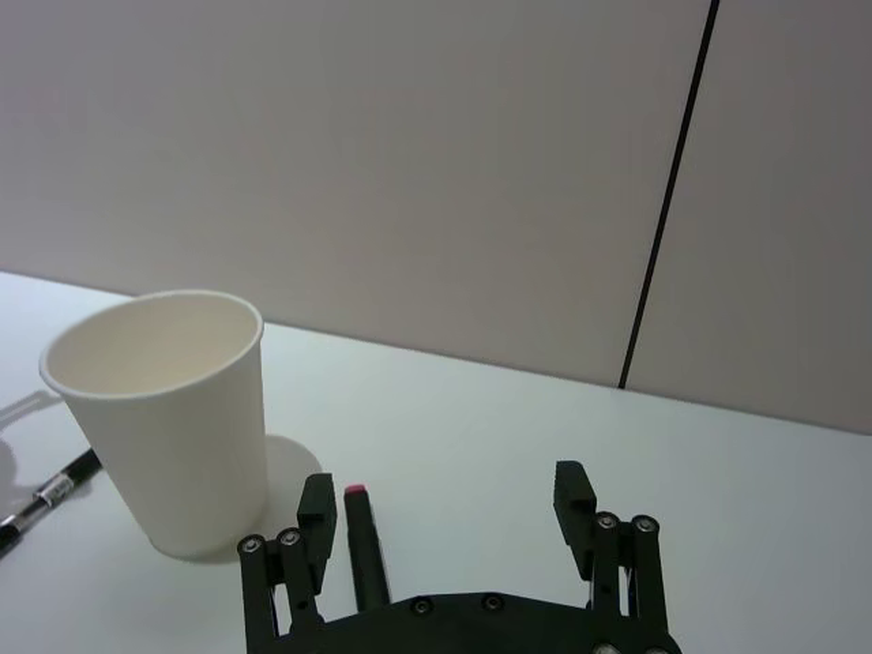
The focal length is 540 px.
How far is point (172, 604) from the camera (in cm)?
26.0
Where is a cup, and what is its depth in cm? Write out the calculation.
Location: (156, 375)
Endpoints: (123, 304), (260, 512)
Size in pixels = sqrt((260 - 123)^2 + (512 - 304)^2) = 249 px
True size ≈ 13.0 cm
Depth = focal length * true size / size in pixels = 540 * 13.0 / 249 = 28.2 cm
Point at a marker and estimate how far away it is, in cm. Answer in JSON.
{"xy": [368, 566], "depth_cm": 27.2}
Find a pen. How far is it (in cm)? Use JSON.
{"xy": [79, 470], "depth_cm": 31.1}
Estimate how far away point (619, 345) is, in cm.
37.9
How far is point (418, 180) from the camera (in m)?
0.362
